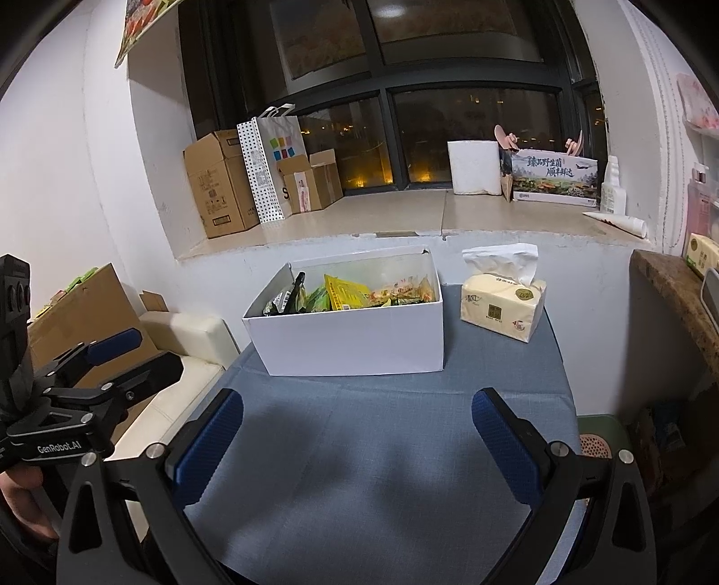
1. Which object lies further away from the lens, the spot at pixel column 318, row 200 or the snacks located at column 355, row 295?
spot at pixel column 318, row 200
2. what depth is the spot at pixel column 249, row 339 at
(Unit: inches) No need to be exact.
37
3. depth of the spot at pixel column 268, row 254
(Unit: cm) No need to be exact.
70
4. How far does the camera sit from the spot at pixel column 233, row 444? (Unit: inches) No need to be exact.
13
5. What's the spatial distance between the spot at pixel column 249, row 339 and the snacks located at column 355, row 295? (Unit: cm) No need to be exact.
62
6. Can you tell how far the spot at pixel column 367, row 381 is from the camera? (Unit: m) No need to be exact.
0.40
